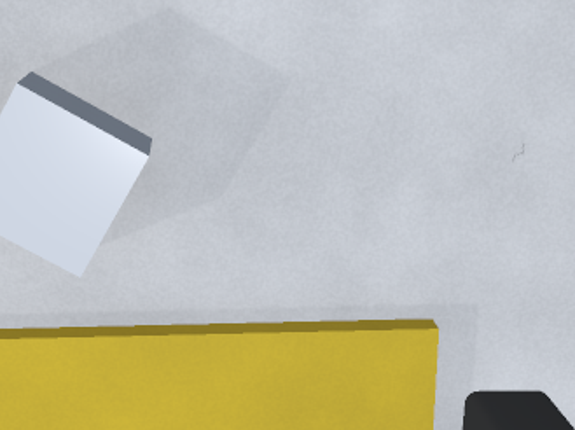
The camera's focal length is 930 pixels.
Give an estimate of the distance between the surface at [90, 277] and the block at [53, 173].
Looks like 1.3 inches.
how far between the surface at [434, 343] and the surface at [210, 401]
My estimate is 2.0 inches.
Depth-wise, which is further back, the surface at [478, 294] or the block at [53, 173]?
The surface at [478, 294] is more distant.
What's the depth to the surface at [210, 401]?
8.0 inches.
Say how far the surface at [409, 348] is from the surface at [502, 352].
That's roughly 0.9 inches.
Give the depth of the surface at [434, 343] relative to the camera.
8.1 inches, roughly.
